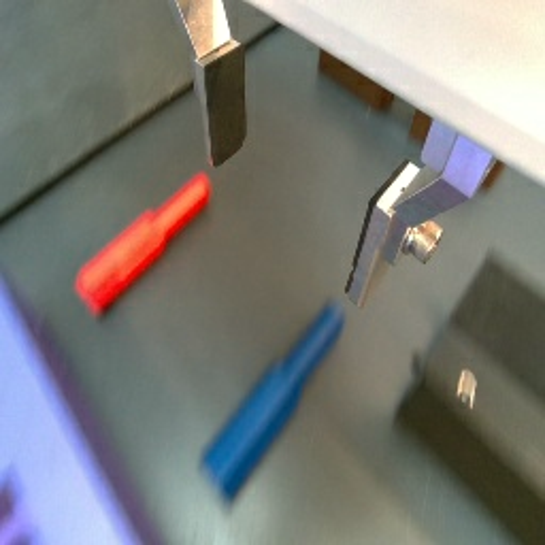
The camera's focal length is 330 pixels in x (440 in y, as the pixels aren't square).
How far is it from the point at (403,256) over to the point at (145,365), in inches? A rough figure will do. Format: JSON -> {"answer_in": 7}
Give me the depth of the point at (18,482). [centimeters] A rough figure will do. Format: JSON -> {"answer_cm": 13}
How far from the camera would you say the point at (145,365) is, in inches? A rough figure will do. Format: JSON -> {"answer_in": 8}
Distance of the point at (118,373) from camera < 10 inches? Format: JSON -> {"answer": true}
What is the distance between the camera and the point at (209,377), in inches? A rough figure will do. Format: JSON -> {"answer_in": 8}
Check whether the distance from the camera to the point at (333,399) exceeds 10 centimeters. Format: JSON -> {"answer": true}
